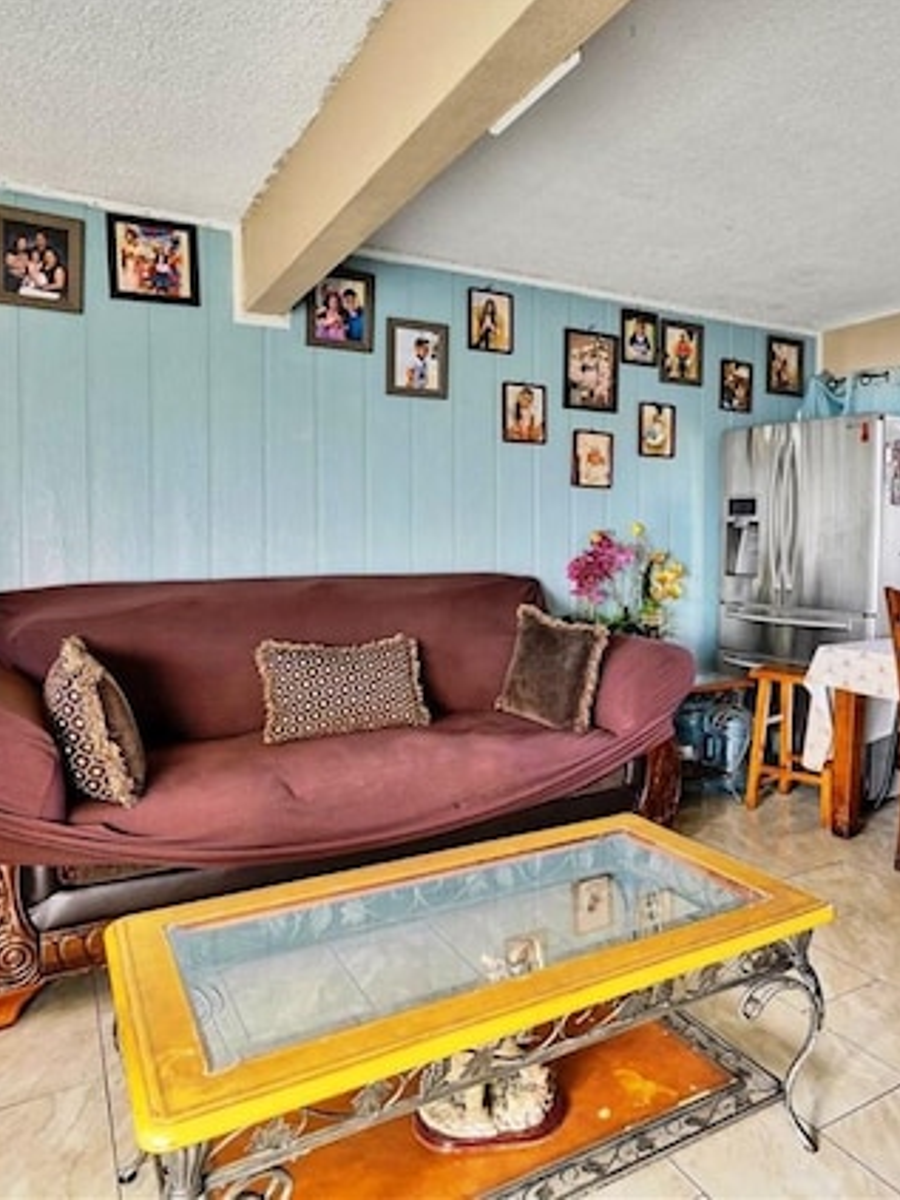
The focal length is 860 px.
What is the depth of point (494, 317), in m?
3.538
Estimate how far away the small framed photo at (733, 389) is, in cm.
428.1
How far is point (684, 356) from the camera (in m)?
4.094
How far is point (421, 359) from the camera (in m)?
3.365
